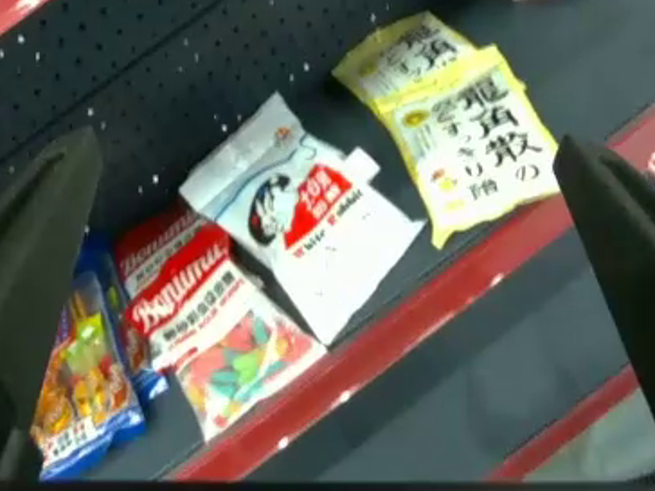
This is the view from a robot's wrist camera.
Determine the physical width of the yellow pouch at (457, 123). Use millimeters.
124 millimeters.

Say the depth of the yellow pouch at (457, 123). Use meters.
0.567 meters.

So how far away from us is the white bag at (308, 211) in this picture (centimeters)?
55.7 centimeters.

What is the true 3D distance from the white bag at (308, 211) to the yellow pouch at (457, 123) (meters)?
0.166 meters.

